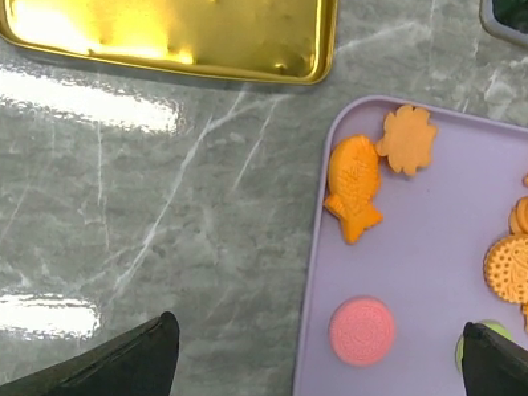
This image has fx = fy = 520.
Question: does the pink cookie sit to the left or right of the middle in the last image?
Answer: Right

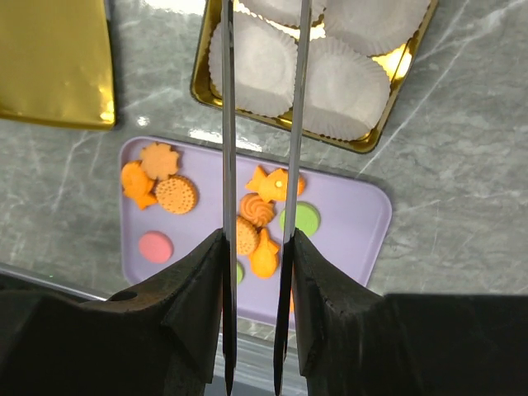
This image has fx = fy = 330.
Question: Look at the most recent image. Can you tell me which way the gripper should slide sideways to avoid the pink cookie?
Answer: Right

